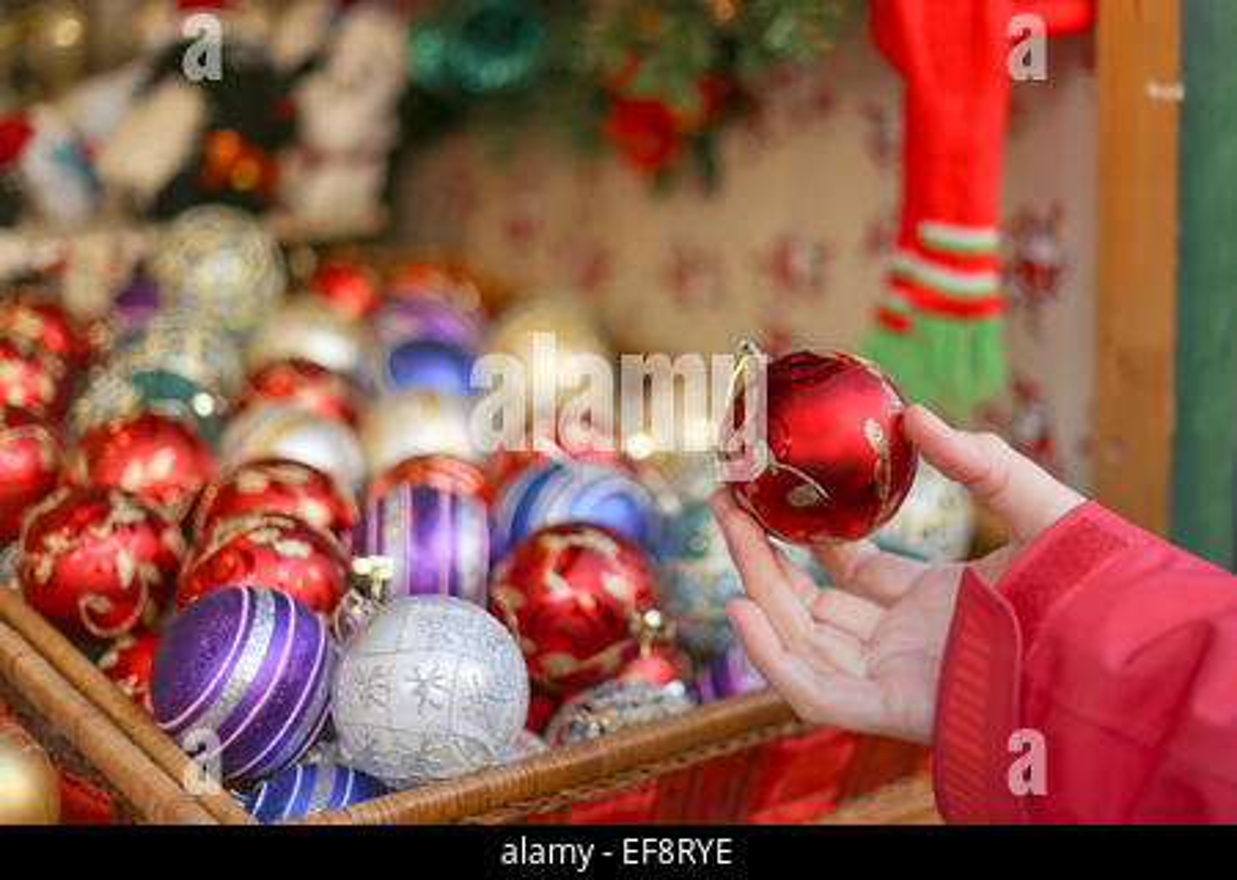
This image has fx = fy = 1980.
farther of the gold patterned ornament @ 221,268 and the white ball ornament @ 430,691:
the gold patterned ornament
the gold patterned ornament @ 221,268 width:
0.070 m
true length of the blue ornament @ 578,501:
0.075 m
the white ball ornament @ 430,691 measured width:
0.078 m
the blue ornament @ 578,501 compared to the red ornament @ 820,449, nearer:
the red ornament
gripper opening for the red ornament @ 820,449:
0.069 m
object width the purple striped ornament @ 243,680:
0.074 m
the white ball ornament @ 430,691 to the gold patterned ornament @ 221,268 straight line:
0.560 m
